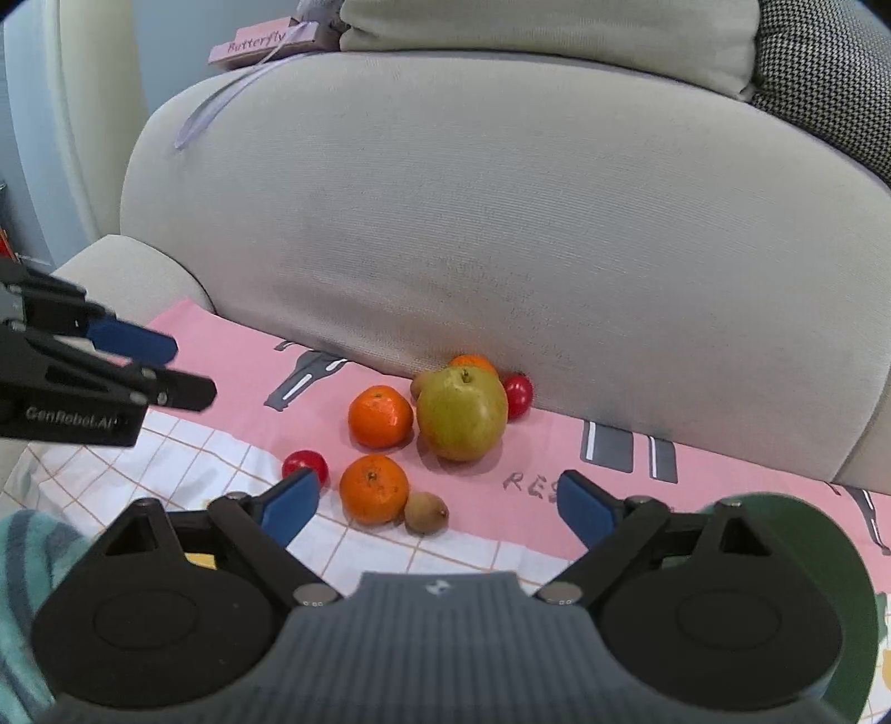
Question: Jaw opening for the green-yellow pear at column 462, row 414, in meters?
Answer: 0.059m

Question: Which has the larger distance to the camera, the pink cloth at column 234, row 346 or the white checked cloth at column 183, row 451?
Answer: The pink cloth

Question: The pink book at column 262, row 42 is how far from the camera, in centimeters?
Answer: 34.6cm

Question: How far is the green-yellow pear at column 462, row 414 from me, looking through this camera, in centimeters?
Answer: 26.1cm

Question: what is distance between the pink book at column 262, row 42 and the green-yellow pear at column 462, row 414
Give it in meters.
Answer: 0.489m

